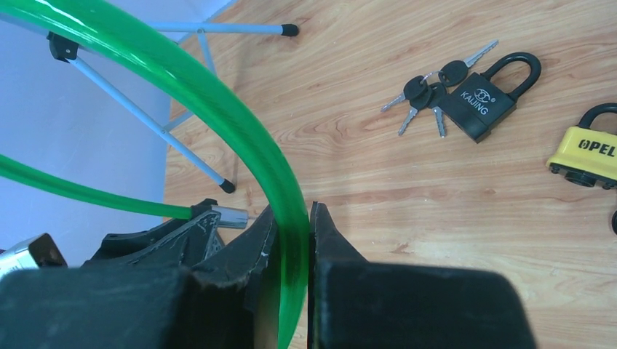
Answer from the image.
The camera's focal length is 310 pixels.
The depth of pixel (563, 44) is 28.3 cm.
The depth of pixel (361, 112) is 41.6 cm.
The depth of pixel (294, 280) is 11.5 cm.
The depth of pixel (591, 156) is 23.9 cm.
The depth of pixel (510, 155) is 29.8 cm.
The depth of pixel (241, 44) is 62.1 cm.
